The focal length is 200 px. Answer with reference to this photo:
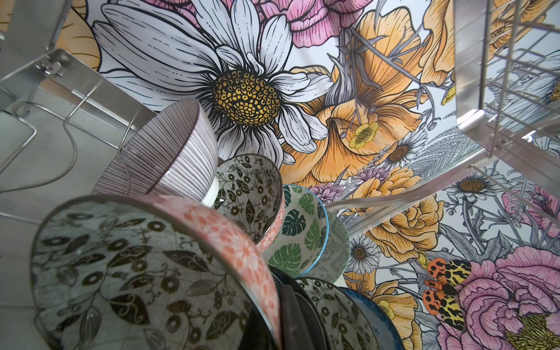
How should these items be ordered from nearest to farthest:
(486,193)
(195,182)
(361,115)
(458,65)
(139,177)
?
(195,182) < (139,177) < (458,65) < (361,115) < (486,193)

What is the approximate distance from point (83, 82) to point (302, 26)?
0.241m

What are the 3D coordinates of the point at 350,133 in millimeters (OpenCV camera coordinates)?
(155, -99, 399)

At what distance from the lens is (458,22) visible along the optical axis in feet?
0.589

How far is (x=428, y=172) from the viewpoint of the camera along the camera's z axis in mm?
590

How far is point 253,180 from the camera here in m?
0.238

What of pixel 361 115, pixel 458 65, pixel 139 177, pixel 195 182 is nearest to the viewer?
pixel 195 182

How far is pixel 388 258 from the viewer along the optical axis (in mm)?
611

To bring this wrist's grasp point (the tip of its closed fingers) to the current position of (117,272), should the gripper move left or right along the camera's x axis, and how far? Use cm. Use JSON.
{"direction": "left", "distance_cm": 8.4}

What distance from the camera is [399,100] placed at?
1.222ft

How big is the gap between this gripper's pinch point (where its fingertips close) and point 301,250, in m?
0.174

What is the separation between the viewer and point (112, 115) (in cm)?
20.0

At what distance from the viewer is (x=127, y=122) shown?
0.686 ft

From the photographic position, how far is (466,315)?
0.472 meters

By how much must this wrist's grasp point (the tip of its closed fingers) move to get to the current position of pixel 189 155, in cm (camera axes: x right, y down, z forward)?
(-5.1, -6.7, 2.5)

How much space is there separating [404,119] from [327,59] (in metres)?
0.237

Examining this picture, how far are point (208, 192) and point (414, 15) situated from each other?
0.360 m

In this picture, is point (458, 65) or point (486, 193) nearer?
point (458, 65)

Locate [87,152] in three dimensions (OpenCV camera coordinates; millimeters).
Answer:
(-188, -31, 196)

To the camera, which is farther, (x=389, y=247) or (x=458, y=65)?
(x=389, y=247)

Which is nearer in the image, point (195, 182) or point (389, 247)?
point (195, 182)

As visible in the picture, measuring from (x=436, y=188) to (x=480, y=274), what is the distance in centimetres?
38.4

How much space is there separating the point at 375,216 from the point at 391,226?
2.13 inches

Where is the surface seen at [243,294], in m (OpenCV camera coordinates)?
(-0.011, 0.036, 0.069)

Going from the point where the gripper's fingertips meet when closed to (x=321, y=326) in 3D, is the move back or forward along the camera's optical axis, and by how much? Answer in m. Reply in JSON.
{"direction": "back", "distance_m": 0.026}

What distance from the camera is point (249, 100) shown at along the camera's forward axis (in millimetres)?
300

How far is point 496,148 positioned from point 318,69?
0.242 metres
